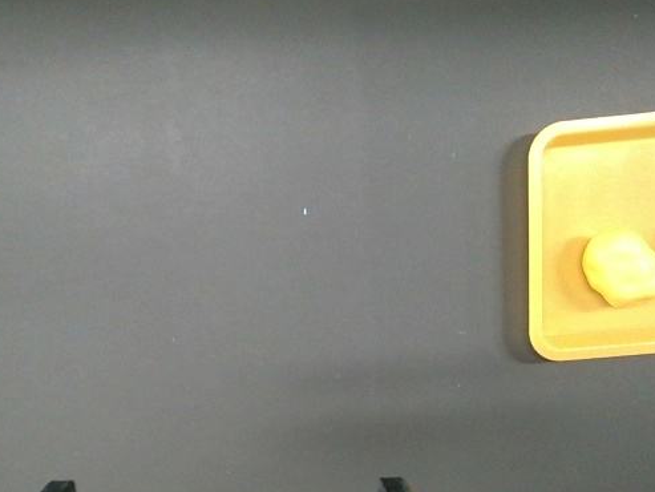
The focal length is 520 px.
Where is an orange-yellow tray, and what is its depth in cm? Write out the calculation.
Location: (605, 173)
Edges: (605, 117), (605, 355)
Apparent span = 355 - 117 = 238 px
Real span: about 26.2 cm
Distance from the camera = focal length * real span / apparent span = 520 * 26.2 / 238 = 57.2 cm
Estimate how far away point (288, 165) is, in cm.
58.7
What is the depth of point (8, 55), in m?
0.576
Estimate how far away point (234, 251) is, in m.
0.605
